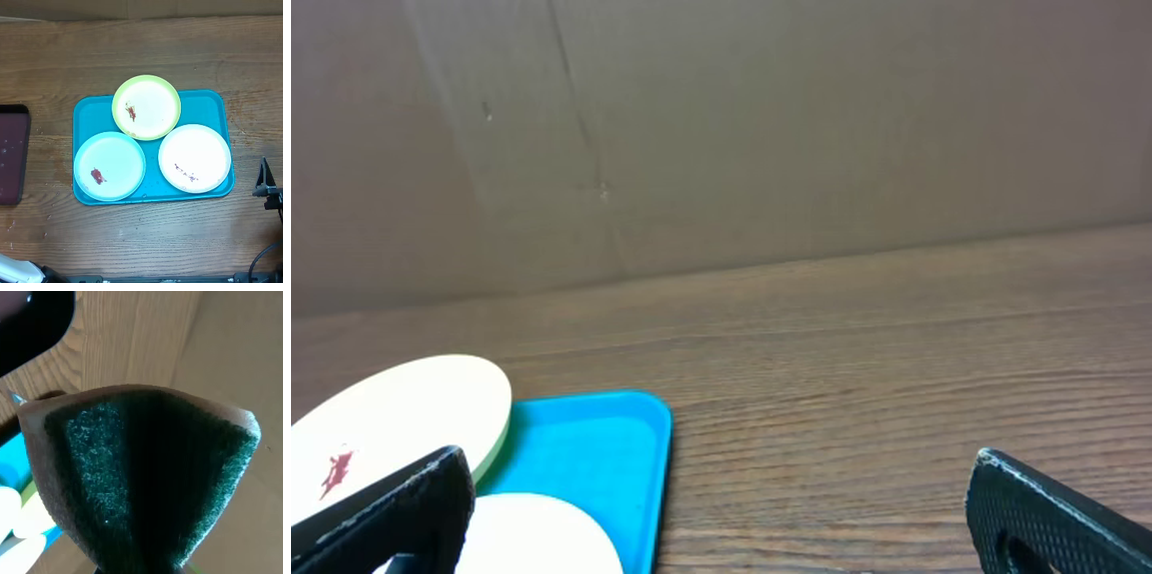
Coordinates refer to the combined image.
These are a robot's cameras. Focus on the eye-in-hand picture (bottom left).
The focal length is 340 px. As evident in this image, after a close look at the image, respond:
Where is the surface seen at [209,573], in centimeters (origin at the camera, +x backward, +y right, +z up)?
(-108.9, 22.0, -45.4)

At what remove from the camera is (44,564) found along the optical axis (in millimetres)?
808

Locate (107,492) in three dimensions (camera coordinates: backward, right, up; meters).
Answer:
(-0.075, -0.007, -0.013)

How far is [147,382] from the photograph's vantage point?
579 millimetres

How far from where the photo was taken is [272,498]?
667mm

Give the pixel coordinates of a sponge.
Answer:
(146, 482)

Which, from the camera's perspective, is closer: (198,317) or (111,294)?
(111,294)

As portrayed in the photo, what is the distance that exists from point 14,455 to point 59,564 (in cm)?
66.4

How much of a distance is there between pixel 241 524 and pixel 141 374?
0.463 m

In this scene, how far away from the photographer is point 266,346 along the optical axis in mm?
494

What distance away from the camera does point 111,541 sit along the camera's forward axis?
7.3cm

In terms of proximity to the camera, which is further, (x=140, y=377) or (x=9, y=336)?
(x=140, y=377)

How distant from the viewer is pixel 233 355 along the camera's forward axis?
1.783 ft

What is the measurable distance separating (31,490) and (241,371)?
36.4cm

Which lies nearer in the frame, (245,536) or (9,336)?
(9,336)

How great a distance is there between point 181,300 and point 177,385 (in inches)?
8.58

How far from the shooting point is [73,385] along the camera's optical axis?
392 millimetres

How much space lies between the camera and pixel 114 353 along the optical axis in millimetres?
421
